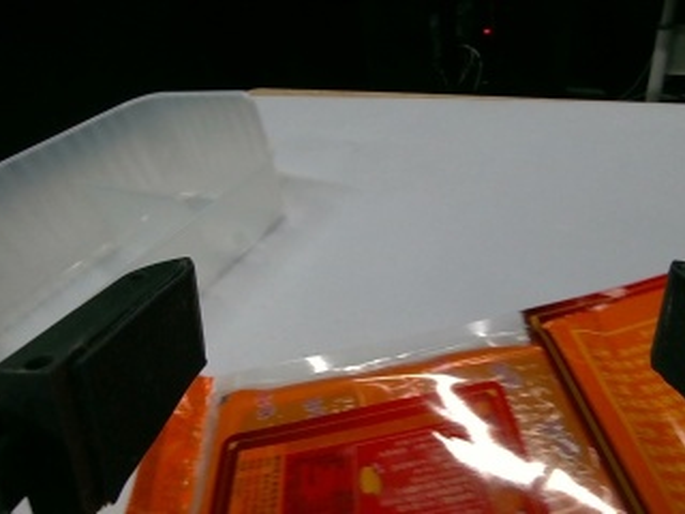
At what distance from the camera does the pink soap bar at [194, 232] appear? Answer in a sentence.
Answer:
I can't tell, because I don't see any pink soap bar.
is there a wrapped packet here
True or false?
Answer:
true
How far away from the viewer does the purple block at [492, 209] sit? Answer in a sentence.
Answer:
This photo doesn't show any purple block.
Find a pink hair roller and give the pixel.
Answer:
I don't see any pink hair roller in this image.
